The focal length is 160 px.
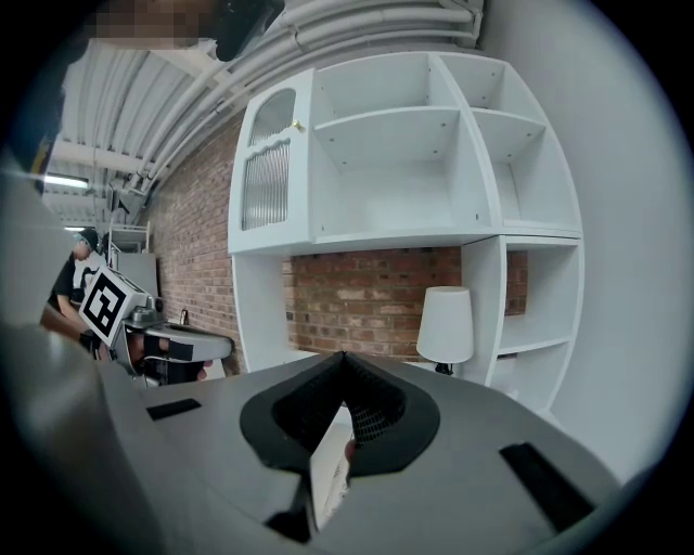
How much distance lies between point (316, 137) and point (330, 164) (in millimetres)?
111

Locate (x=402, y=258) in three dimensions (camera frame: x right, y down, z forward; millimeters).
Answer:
(224, -58, 617)

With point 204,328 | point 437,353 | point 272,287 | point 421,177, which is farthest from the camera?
point 204,328

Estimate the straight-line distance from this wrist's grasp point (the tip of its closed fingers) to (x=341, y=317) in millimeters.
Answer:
617

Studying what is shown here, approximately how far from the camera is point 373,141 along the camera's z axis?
1.375ft

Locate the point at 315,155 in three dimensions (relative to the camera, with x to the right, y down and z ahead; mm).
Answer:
(-82, -317, 382)

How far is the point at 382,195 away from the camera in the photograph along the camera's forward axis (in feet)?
1.84

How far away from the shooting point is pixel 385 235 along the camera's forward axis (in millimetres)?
332

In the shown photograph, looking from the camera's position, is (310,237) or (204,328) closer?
(310,237)

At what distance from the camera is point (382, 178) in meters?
0.56

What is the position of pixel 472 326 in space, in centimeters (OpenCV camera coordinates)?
(32.5, 13.8, 34.8)

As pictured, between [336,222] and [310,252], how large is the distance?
13.8 cm

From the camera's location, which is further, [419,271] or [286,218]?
[419,271]

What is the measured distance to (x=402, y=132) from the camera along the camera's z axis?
37.4cm

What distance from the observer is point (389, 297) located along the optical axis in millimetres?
640

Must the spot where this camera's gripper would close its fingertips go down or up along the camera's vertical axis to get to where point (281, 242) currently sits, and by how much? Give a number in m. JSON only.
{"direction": "up", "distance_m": 0.130}

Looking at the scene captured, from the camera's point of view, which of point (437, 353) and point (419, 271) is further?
point (419, 271)

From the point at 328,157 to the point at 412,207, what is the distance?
335 millimetres

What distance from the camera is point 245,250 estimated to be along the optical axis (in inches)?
17.36

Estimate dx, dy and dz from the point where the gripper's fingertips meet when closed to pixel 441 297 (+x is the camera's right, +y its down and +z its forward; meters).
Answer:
(0.240, 0.006, 0.253)

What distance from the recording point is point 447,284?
56.9 cm

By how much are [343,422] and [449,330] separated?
402 millimetres

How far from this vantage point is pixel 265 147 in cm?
40.2

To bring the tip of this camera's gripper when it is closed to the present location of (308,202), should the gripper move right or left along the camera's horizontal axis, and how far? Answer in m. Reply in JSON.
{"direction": "left", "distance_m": 0.080}

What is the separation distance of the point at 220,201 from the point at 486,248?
1.47 meters

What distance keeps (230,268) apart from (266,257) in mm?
540

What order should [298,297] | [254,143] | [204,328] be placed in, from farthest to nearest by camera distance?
1. [204,328]
2. [298,297]
3. [254,143]
